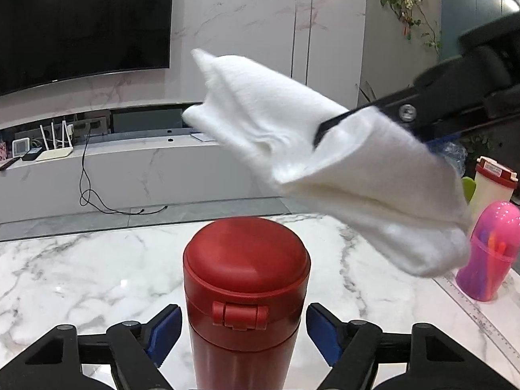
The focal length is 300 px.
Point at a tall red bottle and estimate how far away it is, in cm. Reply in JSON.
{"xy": [247, 268], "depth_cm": 11.5}
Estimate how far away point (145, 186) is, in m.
1.392
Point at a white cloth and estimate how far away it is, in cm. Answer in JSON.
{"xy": [369, 174], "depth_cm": 7.1}
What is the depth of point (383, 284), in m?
0.387
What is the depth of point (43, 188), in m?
1.226
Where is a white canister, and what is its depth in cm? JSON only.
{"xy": [496, 181], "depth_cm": 35.2}
